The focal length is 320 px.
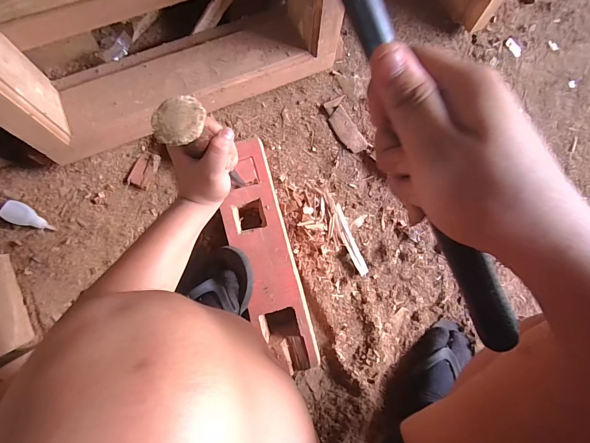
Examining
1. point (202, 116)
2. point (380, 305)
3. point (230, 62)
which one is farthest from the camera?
point (380, 305)

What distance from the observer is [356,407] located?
0.59 metres

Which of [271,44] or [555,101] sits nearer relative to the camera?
[271,44]

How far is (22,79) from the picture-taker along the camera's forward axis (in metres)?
0.40

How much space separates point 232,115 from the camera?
58.4cm

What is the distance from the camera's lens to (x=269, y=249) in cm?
55.3

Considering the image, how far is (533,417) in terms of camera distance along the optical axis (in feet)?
0.84

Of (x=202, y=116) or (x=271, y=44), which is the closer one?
(x=202, y=116)

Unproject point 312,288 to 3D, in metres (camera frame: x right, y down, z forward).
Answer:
(0.034, 0.125, 0.603)

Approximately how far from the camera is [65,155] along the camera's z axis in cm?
49.6

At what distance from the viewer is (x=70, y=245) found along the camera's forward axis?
0.54 metres

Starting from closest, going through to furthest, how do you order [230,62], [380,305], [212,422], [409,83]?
[212,422] < [409,83] < [230,62] < [380,305]

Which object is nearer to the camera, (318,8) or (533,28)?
(318,8)

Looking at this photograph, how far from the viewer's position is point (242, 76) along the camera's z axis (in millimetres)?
531

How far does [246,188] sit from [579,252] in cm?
45.9

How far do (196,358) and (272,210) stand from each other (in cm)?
41.6

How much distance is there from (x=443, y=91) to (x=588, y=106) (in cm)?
79.5

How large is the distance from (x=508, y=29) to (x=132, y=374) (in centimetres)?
86.4

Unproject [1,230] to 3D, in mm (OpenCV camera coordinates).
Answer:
(-477, 15, 525)

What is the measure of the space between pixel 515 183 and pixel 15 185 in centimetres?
67.3

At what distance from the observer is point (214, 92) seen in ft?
1.72

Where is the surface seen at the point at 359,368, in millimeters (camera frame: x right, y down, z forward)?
(121, 277, 607)

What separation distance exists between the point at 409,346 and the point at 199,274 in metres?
0.42
